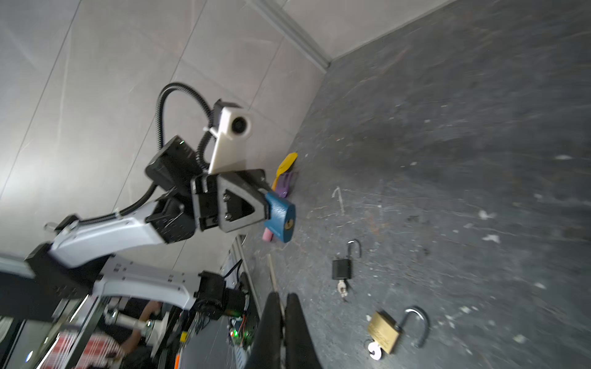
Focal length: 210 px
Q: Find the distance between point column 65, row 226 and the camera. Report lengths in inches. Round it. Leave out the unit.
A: 14
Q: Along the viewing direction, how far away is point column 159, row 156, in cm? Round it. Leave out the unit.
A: 28
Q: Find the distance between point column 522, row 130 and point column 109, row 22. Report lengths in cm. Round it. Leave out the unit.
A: 91
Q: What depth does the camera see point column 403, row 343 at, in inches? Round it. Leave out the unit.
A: 9
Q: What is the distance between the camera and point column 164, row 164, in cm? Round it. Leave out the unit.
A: 28
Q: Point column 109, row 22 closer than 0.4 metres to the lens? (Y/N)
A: N
